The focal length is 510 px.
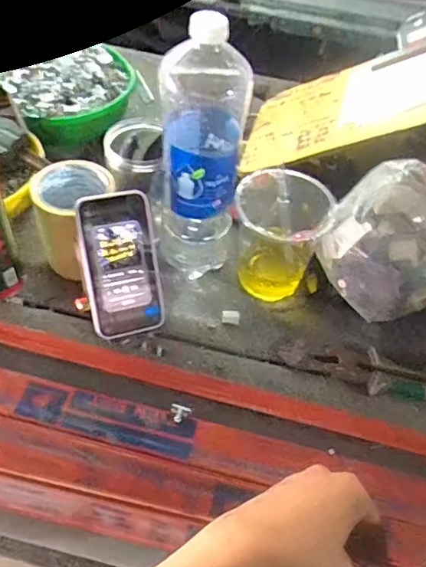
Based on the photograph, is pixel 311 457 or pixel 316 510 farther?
pixel 311 457

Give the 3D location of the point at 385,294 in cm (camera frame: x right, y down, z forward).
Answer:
(19.7, 1.3, 58.7)

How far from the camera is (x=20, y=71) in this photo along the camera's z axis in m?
0.773

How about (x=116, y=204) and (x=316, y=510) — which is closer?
(x=316, y=510)

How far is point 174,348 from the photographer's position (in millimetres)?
610

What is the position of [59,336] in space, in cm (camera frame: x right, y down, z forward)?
(-17.9, 6.2, 59.9)

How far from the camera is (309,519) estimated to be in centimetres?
35.6

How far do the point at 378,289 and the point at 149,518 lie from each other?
0.349 metres

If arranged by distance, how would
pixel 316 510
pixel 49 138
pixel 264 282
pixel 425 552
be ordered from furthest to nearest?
1. pixel 49 138
2. pixel 264 282
3. pixel 425 552
4. pixel 316 510

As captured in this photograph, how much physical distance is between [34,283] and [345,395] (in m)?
0.400

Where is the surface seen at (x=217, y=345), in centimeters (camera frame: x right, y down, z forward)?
(0.6, 7.5, 62.5)

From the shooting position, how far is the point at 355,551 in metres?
0.378

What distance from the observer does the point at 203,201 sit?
0.564 metres

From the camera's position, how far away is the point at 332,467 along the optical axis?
1.721 feet

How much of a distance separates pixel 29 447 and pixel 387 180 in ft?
1.489

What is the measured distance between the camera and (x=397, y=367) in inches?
24.08

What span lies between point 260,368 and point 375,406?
136 mm

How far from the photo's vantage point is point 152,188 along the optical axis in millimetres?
627

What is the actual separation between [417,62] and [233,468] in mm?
552

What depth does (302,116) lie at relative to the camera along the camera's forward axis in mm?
734

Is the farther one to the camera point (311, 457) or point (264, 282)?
point (264, 282)

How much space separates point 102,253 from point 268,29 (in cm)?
95.1

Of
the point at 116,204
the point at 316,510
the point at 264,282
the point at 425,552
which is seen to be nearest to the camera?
the point at 316,510
